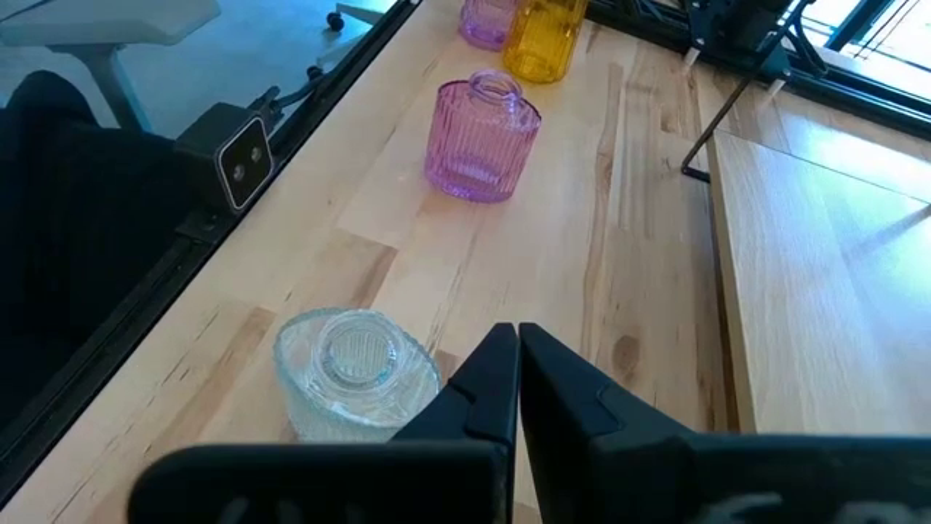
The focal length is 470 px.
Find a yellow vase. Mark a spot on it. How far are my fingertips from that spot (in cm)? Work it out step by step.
Where the fingertips would meet: pixel (519, 343), depth ≈ 10.9 cm
Yellow vase: pixel (544, 51), depth ≈ 44.5 cm
Forward = object depth − fingertip depth = 44.5 − 10.9 = 33.6 cm
Right of the fingertips ≈ 5.6 cm
Down from the fingertips ≈ -21.8 cm
Distance = √(forward² + right² + down²) = √(33.6² + 5.6² + (-21.8)²) = 40.4 cm
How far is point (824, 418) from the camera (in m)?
0.241
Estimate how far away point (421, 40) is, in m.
0.464
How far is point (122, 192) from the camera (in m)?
0.429
